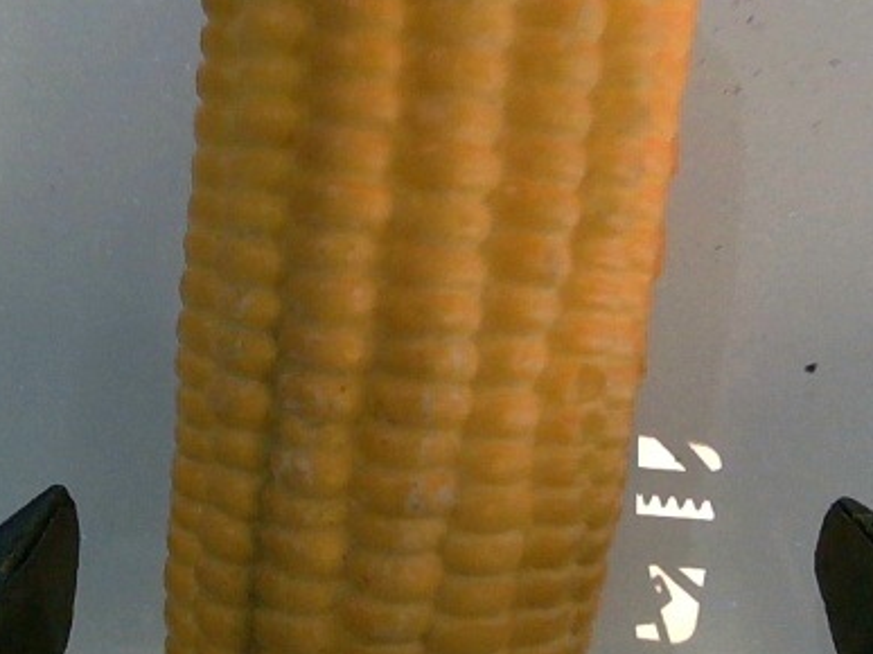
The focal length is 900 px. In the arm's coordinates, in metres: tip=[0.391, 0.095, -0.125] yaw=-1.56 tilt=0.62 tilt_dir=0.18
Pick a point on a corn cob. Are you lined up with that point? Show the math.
Corn cob: pixel (420, 224)
Spot straight below the gripper: (443, 525)
Offset right in the image ≈ -0.002 m
Offset up in the image ≈ 0.028 m
Image right, in the arm's axes = (cos(yaw), sin(yaw)) = (cos(-1.56), sin(-1.56)) = (0.011, -1.000)
Image up, in the arm's axes = (-sin(yaw), cos(yaw)) = (1.000, 0.011)
Move = offset right · image right + offset up · image up = -0.002 · (0.011, -1.000) + 0.028 · (1.000, 0.011) = (0.028, 0.002) m
Goal = tip + move = (0.391, 0.095) + (0.028, 0.002) = (0.419, 0.097) m
Length of the move = √(0.028² + 0.002²) = 0.028 m
Lined up (within 0.02 m)? 0.028 ≥ 0.02, so no
